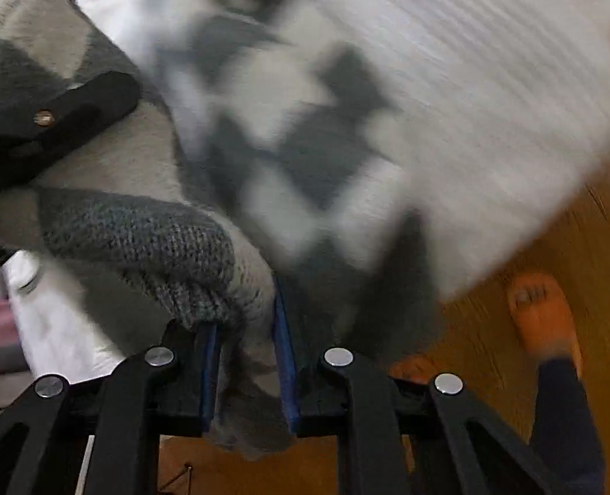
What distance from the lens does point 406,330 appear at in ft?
0.614

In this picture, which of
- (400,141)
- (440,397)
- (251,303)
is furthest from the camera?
(400,141)

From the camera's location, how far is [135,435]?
0.055 meters

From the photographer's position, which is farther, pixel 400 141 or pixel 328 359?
pixel 400 141

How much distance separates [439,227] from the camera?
0.188 metres

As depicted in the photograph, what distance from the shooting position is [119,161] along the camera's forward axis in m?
0.096

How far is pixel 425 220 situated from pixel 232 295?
13.0 centimetres

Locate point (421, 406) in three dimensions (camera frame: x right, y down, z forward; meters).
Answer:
(0.029, 0.038, 0.076)

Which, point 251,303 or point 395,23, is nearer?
point 251,303

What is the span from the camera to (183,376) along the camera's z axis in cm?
7.7

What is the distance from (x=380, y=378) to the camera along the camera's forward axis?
0.078m

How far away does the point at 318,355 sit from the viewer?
87 mm

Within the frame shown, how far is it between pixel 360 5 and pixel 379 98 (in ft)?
0.214

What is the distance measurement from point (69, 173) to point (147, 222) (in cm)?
3.0

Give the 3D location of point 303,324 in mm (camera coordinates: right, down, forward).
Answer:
(0, 22, 99)

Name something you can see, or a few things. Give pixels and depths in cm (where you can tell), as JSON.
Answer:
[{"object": "sweater", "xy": [150, 240], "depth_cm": 8.9}, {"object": "orange slipper", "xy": [541, 316]}]

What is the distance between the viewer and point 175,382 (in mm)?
75

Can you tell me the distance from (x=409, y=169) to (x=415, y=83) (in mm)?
49
